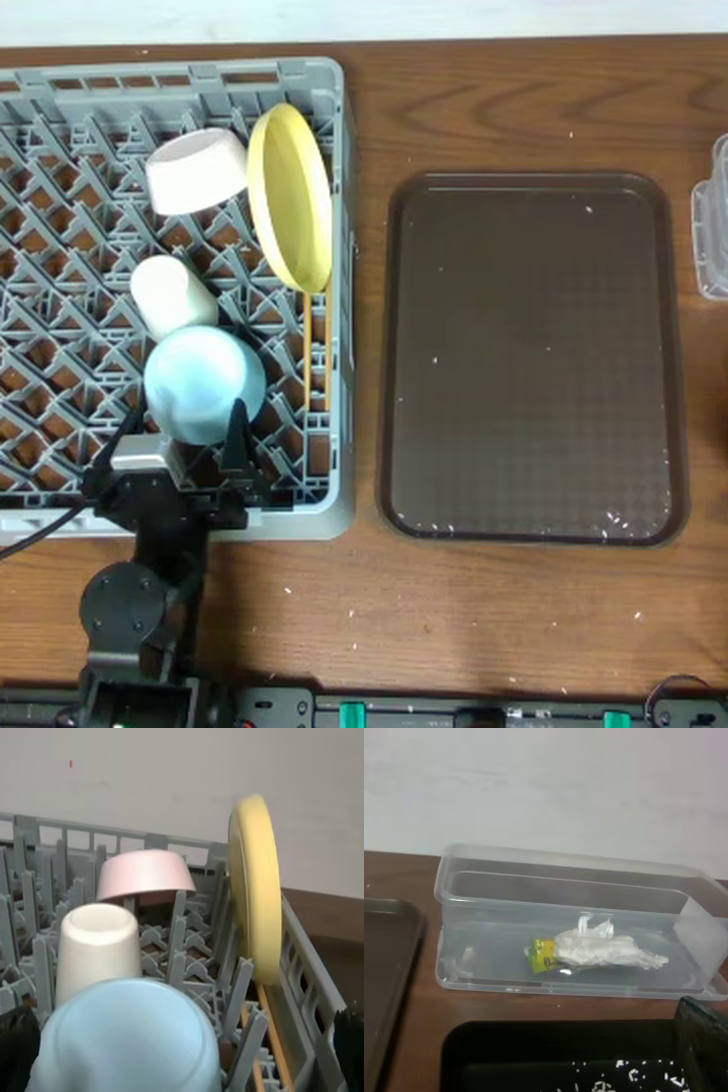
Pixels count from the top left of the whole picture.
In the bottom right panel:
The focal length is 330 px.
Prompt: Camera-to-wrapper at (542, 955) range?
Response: 0.336 m

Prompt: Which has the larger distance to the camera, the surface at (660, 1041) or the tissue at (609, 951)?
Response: the tissue at (609, 951)

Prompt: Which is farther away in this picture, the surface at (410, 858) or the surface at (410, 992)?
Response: the surface at (410, 858)

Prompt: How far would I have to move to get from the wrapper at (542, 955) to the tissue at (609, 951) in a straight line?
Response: 0.067 m

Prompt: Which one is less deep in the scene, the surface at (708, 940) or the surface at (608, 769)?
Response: the surface at (708, 940)

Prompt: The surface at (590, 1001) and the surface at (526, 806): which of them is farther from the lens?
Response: the surface at (526, 806)

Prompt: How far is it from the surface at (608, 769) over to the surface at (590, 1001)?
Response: 0.392 m

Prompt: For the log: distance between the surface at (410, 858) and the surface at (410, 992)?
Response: 0.322 m

